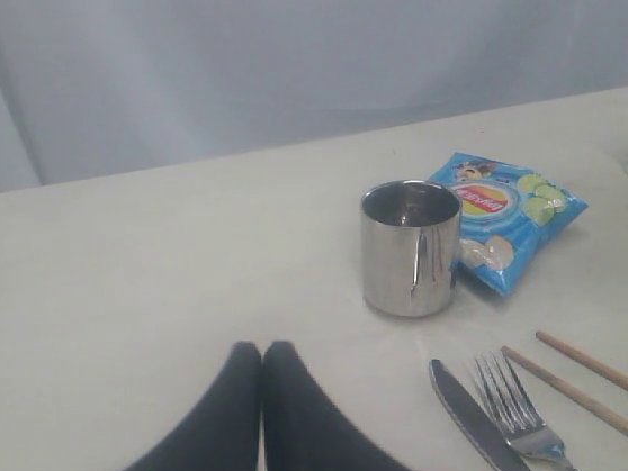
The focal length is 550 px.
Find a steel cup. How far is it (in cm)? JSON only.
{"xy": [411, 247], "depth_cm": 34.2}
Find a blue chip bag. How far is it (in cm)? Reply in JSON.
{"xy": [503, 214], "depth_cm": 40.4}
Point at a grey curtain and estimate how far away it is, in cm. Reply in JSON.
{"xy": [245, 68], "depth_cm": 88.7}
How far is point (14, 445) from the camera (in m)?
0.332
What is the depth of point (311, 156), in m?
0.640
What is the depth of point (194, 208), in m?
0.563
